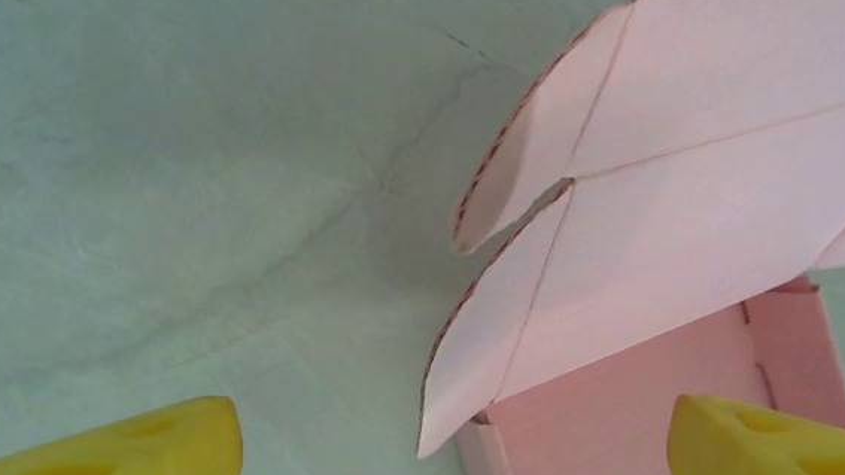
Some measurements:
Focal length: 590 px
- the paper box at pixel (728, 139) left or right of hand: right
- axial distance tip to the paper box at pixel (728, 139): 4.8 centimetres
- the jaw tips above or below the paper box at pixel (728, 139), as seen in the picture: below
